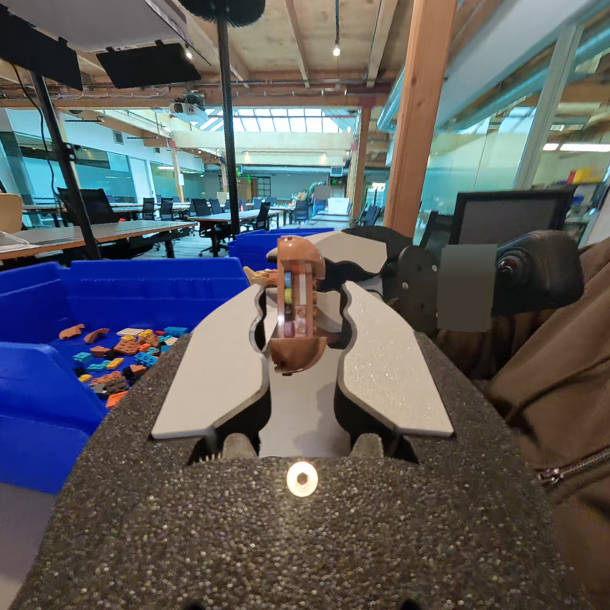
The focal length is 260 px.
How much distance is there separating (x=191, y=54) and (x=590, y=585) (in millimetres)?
6540

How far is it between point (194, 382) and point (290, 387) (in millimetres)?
264

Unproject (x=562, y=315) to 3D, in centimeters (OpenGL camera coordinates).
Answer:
(29.4, -1.2, -29.2)

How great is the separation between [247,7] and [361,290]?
178.2cm

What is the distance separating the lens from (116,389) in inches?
9.35

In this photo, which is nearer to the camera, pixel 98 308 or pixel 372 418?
pixel 372 418

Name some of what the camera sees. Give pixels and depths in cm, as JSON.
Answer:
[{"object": "blue bin", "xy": [148, 287], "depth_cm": 34.0}]

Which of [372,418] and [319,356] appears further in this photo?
[319,356]

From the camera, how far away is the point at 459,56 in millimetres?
3898

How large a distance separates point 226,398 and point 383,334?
0.056 m

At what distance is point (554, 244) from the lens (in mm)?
138

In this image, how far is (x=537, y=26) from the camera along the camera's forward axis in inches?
90.54

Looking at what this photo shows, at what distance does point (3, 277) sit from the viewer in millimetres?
308

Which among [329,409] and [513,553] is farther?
[329,409]

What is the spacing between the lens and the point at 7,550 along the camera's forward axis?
0.554ft

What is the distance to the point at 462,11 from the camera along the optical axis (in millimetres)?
3392

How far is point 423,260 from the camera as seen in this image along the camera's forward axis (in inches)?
8.18

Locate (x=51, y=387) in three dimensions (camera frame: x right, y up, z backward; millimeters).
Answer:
(-131, -43, -132)
